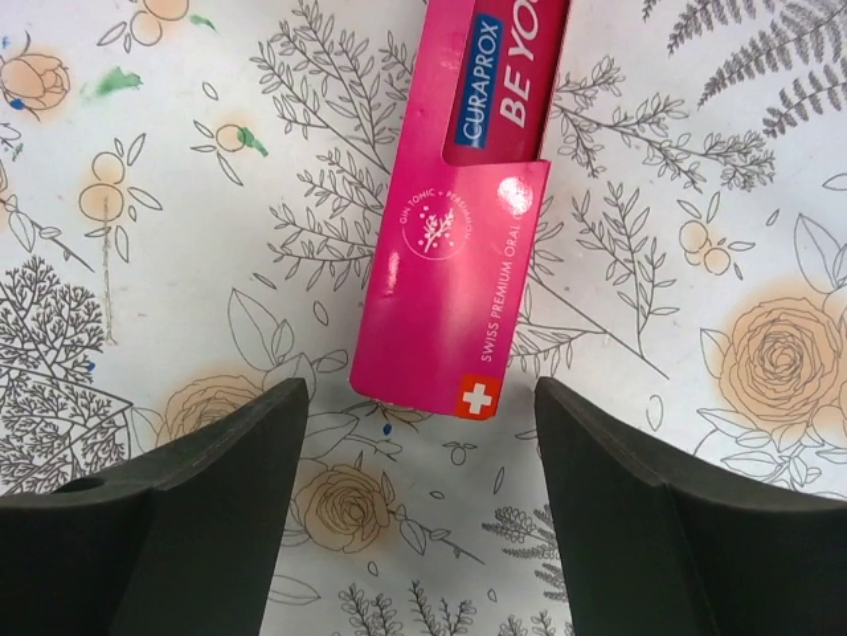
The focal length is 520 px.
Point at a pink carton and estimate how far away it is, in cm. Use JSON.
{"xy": [457, 231], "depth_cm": 11.8}
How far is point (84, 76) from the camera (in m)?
0.148
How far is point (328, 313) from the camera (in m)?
0.153
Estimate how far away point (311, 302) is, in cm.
15.3
